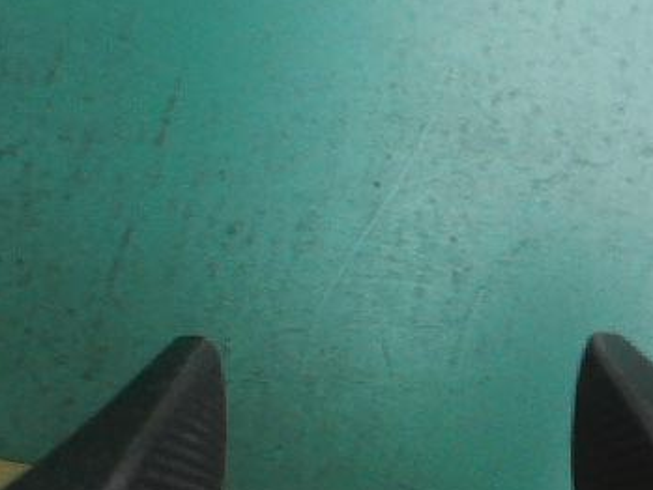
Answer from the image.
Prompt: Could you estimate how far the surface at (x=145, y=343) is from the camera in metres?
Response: 0.324 meters

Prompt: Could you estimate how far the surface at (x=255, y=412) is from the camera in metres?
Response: 0.313 meters

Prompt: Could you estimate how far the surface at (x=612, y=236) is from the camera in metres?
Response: 0.284 meters

